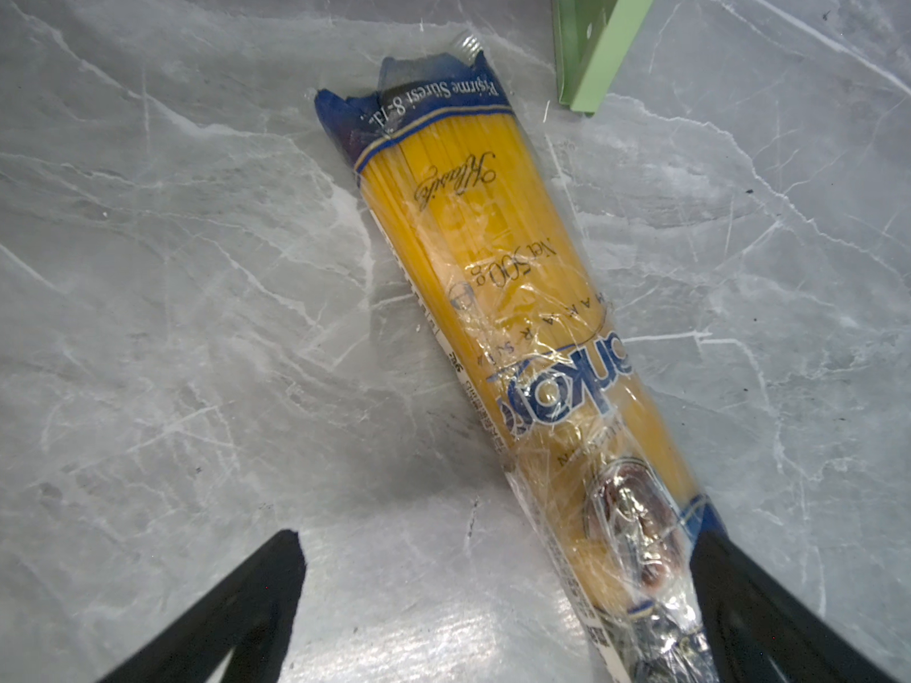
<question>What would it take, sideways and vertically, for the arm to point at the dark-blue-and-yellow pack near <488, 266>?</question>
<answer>Left: 0.3 cm; up: 4.5 cm.</answer>
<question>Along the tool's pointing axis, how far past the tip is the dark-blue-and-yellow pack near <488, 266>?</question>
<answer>7.0 cm.</answer>
